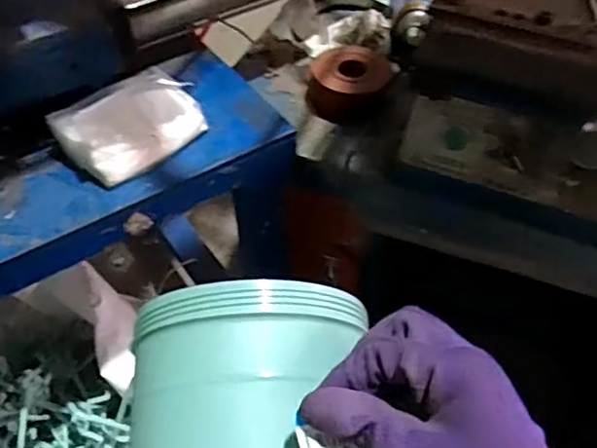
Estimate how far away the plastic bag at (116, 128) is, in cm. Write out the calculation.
Endpoints: (60, 147), (192, 84)
Physical span ≈ 13.8 cm
Span in pixels = sqrt((192 - 60)^2 + (147 - 84)^2) = 146 px
Focal length ≈ 590 px
Distance = focal length * physical span / span in pixels = 590 * 13.8 / 146 = 55.8 cm
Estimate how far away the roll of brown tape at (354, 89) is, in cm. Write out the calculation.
Endpoints: (307, 84), (389, 84)
Physical span ≈ 10.0 cm
Span in pixels = 389 - 307 = 82 px
Distance = focal length * physical span / span in pixels = 590 * 10.0 / 82 = 72.0 cm
